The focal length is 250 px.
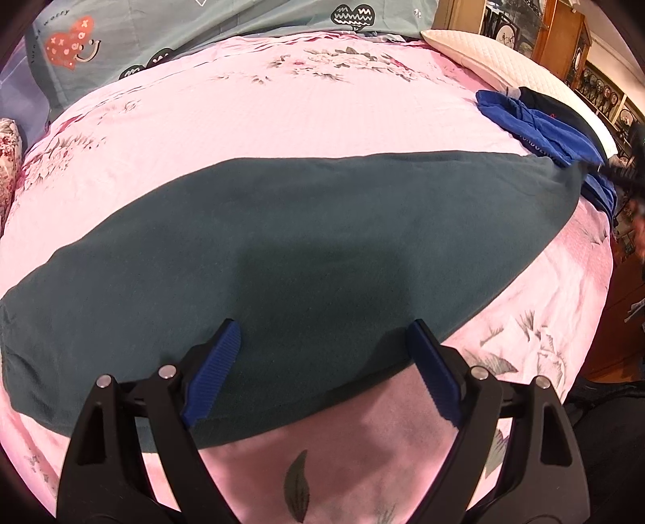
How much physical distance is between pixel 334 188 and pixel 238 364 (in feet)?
0.407

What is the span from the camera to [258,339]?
4.39 inches

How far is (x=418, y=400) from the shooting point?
10.2 centimetres

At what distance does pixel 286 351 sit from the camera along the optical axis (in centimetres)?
10.9

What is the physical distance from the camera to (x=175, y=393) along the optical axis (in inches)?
2.45

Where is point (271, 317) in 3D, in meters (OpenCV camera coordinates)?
(-0.025, 0.030, 0.118)

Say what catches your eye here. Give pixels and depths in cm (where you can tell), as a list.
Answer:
- white quilted pillow (503, 60)
- pink floral bedsheet (281, 105): 25.4 cm
- teal printed duvet (201, 32)

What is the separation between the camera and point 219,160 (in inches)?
7.82

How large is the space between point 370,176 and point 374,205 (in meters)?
0.029

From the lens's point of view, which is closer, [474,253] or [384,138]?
[474,253]

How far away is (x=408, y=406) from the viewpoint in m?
0.100

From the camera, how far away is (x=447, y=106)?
30.9 cm

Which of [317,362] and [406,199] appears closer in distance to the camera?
[317,362]

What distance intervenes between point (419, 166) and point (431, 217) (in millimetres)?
56

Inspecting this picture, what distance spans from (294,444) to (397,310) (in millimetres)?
84

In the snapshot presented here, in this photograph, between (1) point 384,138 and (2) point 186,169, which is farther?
(1) point 384,138

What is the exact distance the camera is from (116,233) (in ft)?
0.435

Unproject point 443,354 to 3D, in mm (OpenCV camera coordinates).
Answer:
(47, 38, 82)
